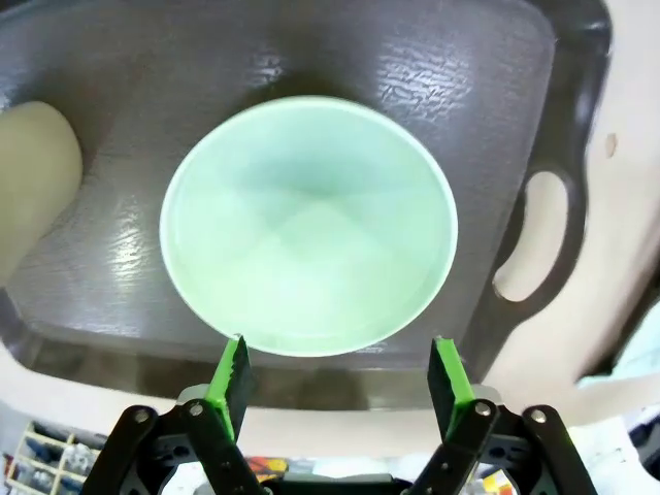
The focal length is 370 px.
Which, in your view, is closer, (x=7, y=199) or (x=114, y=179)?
(x=7, y=199)

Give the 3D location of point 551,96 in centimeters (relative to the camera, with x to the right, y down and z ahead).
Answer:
(11.0, -8.0, 15.5)

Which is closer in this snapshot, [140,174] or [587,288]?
[140,174]

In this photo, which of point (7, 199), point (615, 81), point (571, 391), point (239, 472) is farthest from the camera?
point (571, 391)

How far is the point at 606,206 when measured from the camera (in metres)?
0.200

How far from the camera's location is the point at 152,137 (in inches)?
6.51

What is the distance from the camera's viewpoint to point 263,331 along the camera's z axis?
0.170m

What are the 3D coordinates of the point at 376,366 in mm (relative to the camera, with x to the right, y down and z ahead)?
(33, 82, 269)

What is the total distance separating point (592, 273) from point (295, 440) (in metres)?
0.307

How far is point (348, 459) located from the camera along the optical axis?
0.375 metres

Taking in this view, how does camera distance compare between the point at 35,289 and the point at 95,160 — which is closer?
the point at 95,160

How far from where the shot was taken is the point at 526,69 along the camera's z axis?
151 mm

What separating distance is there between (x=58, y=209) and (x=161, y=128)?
0.069 m

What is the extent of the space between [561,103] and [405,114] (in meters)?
0.081

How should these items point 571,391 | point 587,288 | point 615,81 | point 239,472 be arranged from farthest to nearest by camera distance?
1. point 571,391
2. point 587,288
3. point 615,81
4. point 239,472

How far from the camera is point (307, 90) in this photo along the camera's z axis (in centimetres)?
15.8

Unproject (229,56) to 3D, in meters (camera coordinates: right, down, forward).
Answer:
(-0.045, -0.088, 0.146)

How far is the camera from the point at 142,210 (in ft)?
0.618

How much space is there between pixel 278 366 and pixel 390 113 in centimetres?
18.9

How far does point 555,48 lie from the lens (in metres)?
0.142

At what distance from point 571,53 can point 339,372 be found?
252mm

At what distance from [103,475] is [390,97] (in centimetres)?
17.8

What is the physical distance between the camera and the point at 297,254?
0.186 m
